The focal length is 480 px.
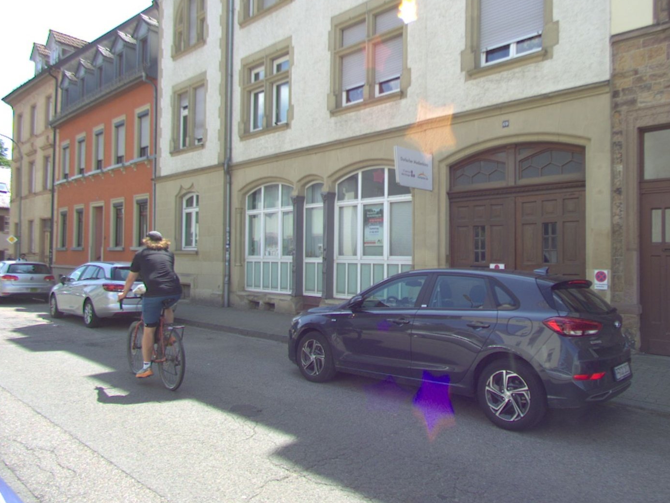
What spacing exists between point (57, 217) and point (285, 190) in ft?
58.1

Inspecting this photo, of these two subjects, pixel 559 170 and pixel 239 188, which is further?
pixel 239 188

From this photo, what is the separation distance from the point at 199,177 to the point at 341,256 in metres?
6.28

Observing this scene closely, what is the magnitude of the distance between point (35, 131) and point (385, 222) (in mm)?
27588

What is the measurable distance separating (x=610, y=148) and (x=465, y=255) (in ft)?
10.4

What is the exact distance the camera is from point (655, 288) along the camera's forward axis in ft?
22.7

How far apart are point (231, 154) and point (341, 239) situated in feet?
16.5

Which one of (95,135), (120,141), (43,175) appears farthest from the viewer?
(43,175)

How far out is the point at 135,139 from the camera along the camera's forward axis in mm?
19744

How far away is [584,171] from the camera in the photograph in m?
7.67

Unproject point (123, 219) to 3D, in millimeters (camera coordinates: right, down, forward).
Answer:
(-8455, -1274, 20320)

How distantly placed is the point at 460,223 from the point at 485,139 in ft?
5.43

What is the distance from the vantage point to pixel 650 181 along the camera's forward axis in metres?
6.96

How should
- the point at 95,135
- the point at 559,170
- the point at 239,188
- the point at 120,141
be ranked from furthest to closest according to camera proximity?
1. the point at 95,135
2. the point at 120,141
3. the point at 239,188
4. the point at 559,170

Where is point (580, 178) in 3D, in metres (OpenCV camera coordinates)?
(4.07, -1.18, 7.68)

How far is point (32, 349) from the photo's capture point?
872 centimetres

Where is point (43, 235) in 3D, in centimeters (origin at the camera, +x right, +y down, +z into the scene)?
(-1611, -88, 2845)

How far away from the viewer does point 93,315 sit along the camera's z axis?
1112cm

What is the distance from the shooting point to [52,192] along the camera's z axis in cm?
2694

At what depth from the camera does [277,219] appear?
14173mm

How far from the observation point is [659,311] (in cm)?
689

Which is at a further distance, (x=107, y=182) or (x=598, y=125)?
(x=107, y=182)
